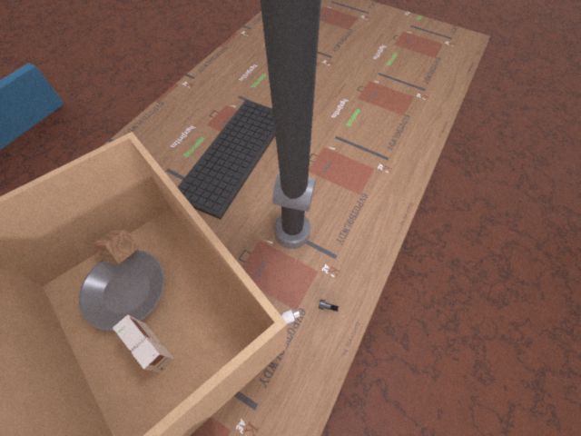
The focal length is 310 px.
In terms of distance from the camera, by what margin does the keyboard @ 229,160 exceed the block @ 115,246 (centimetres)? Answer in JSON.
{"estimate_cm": 18.5}
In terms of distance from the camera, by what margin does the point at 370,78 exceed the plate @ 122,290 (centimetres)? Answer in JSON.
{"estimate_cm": 34.2}
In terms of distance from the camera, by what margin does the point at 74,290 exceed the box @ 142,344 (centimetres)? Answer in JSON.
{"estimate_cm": 11.7}
